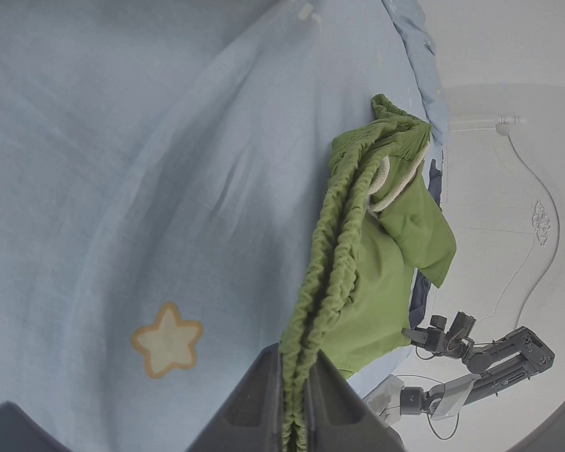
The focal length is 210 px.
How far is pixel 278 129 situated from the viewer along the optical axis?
0.126m

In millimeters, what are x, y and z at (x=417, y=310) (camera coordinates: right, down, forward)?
(371, 230, 471)

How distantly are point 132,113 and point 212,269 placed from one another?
78mm

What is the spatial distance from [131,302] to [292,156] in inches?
4.86

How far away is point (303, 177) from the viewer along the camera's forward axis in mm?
146

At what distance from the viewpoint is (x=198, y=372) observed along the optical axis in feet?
0.292

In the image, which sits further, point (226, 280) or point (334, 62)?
point (334, 62)

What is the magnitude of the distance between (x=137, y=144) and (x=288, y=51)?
125 millimetres

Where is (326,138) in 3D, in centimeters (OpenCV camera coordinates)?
(3.6, -7.4, 16.3)

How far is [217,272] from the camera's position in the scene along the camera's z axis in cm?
10.0

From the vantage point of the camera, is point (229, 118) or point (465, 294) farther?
point (465, 294)

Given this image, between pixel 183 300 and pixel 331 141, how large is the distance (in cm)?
16.2

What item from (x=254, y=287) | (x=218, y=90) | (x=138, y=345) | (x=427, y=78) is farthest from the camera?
(x=427, y=78)

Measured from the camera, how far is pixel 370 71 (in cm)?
23.2

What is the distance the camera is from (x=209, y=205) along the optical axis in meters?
0.096

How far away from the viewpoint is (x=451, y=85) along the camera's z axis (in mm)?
1182

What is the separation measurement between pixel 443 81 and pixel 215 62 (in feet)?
6.702

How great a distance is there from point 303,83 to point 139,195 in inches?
5.40

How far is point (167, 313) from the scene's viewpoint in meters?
0.081

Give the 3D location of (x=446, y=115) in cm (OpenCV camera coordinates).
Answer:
(71.5, -50.5, 69.7)

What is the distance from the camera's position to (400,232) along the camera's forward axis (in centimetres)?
21.2

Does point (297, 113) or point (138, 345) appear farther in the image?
point (297, 113)

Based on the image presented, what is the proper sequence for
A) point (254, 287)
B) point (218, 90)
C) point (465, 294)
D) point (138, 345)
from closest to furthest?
point (138, 345) < point (218, 90) < point (254, 287) < point (465, 294)
